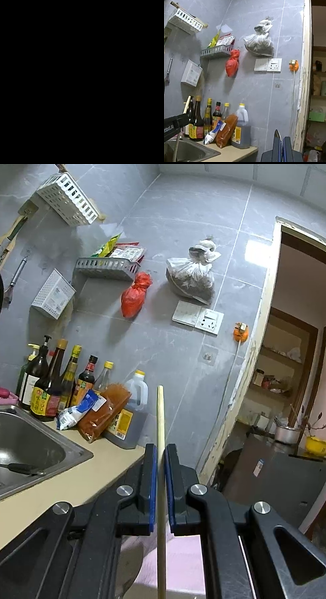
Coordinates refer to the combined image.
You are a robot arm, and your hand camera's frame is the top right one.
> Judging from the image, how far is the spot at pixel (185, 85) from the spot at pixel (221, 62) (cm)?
Roughly 32.3 centimetres.
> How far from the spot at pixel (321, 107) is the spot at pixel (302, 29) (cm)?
Roughly 143.6 centimetres.
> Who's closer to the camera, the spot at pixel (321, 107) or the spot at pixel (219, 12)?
The spot at pixel (219, 12).
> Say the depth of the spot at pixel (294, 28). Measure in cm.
Roughly 77.8 centimetres.
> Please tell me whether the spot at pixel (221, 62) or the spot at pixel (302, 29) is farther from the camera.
The spot at pixel (221, 62).
